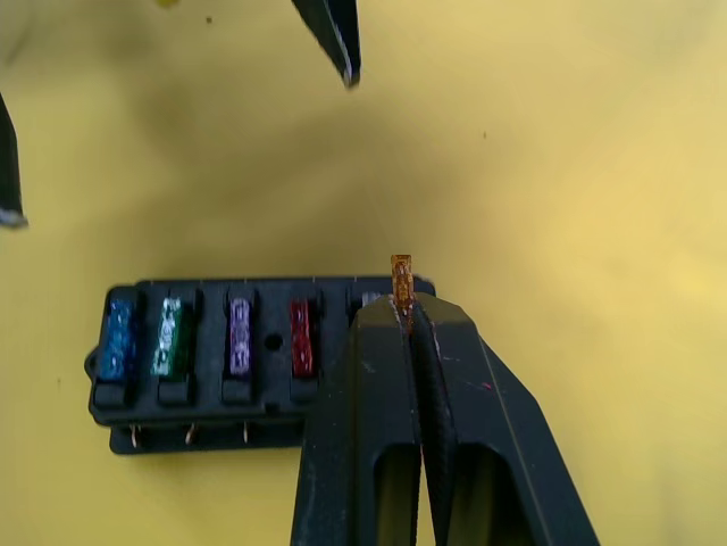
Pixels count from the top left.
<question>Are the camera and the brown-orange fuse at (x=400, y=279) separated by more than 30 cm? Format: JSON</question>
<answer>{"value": false}</answer>
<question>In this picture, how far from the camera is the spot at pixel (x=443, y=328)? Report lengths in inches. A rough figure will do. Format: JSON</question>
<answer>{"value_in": 3}</answer>
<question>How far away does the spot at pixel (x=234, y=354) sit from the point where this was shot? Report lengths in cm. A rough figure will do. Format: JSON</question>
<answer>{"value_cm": 12}</answer>
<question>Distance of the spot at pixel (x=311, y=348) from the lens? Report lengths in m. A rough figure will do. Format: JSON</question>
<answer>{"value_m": 0.12}</answer>
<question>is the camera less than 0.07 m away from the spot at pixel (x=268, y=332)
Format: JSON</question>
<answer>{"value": false}</answer>
